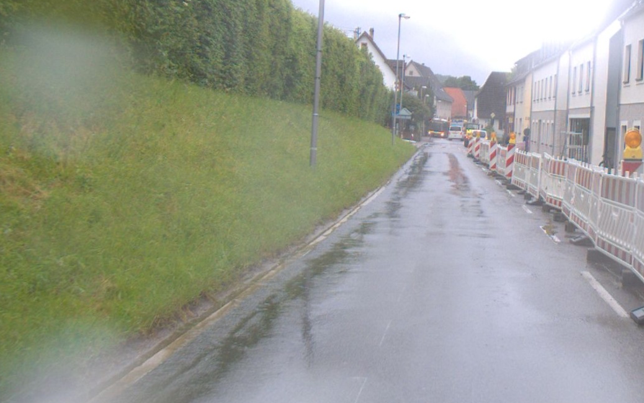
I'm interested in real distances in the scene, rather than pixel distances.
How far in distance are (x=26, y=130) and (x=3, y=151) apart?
1274 millimetres

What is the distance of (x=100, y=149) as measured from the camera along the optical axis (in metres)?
10.8

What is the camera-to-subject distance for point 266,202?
1458cm

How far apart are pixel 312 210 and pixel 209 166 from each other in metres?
2.52

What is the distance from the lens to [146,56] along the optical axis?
2109 cm

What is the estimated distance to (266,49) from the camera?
3123 centimetres

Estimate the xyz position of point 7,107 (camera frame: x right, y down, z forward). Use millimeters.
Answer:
(-2889, -841, 9553)

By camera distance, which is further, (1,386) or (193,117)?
(193,117)

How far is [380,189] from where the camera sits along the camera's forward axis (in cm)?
2771

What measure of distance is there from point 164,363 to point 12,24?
8276 mm

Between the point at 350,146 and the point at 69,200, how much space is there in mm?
25947

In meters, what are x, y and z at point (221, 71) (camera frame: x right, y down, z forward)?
(-2.68, -3.32, 27.10)

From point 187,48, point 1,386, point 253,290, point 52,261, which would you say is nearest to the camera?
point 1,386

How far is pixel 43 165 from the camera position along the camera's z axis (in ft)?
29.8

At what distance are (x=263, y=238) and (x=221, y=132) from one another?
4.77 metres

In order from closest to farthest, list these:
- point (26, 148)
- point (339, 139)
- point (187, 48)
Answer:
point (26, 148), point (187, 48), point (339, 139)

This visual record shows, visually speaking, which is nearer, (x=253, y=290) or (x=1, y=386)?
(x=1, y=386)

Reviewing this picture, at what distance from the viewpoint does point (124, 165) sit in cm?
1095

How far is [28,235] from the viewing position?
25.0 feet

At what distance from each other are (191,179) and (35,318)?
621 cm

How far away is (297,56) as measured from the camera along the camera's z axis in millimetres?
38066

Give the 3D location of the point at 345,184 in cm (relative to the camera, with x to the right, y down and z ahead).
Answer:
(51, -36, 2223)
